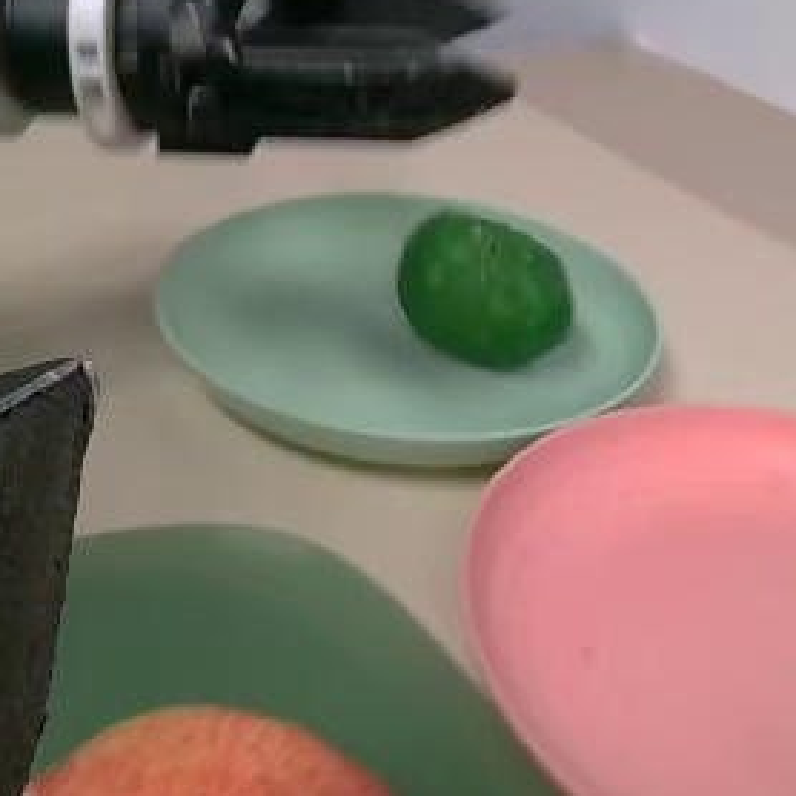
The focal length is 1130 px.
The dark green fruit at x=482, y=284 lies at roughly 0.418 meters from the camera.
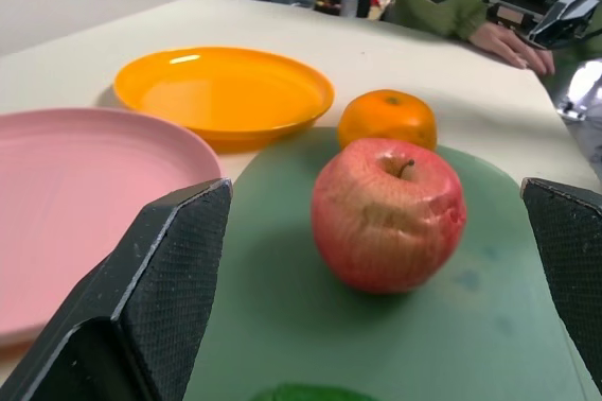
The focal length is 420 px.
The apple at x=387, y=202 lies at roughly 0.187 meters from the camera.
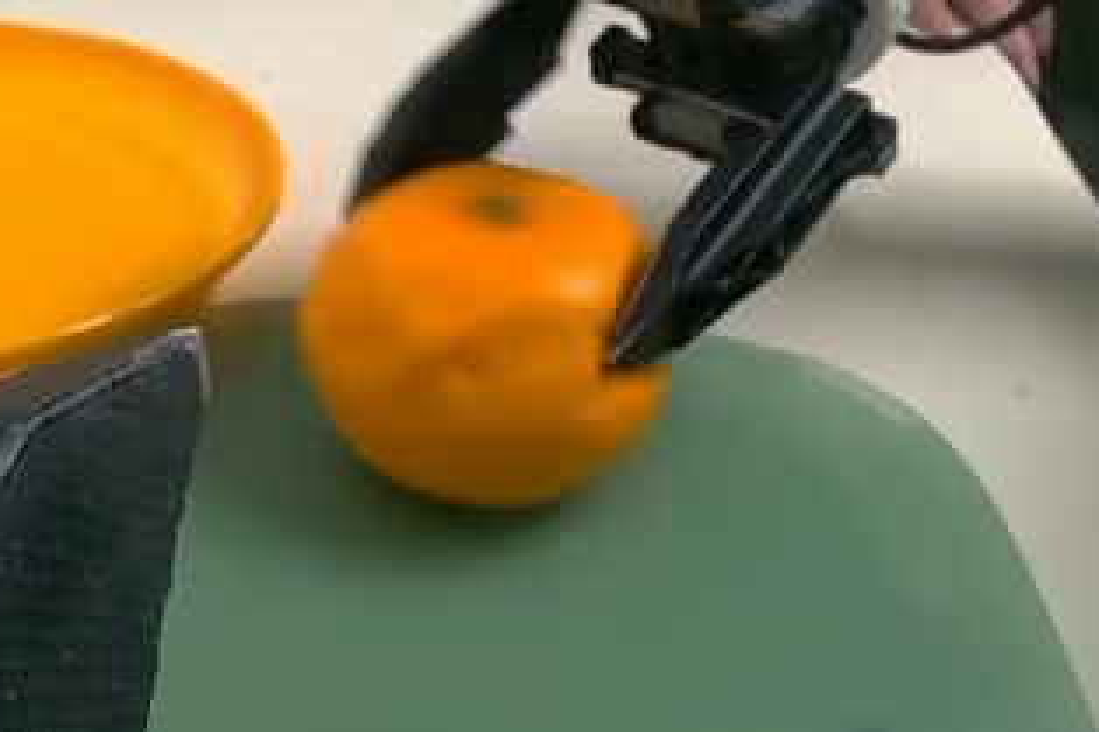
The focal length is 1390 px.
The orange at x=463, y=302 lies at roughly 0.255 meters from the camera.
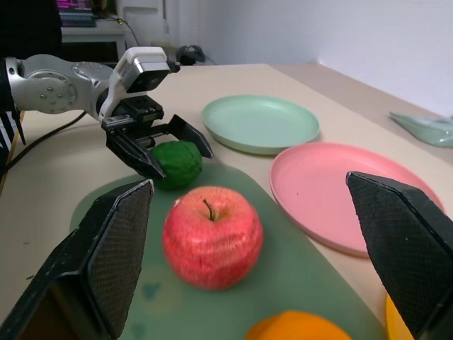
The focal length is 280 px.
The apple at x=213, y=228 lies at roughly 0.197 meters from the camera.
